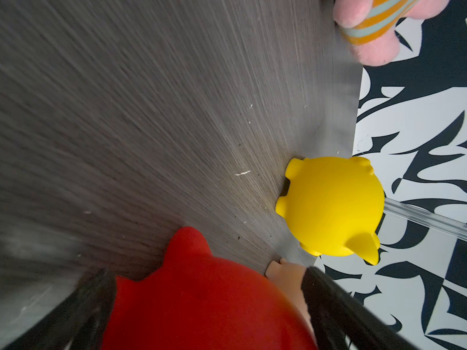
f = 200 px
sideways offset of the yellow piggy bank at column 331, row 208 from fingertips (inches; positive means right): +5.3
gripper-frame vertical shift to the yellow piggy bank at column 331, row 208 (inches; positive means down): +1.6
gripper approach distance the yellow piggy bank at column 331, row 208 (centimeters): 10.5
